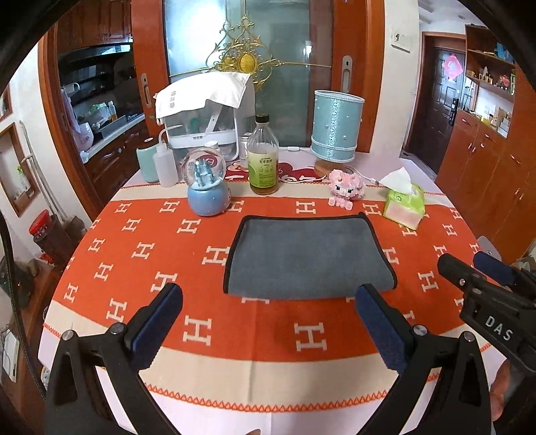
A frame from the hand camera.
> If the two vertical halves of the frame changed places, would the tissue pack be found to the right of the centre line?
no
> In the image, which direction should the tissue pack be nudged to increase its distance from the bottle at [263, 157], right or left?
right
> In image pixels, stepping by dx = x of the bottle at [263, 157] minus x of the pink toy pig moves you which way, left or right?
left
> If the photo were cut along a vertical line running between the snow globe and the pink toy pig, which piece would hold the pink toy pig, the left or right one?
right
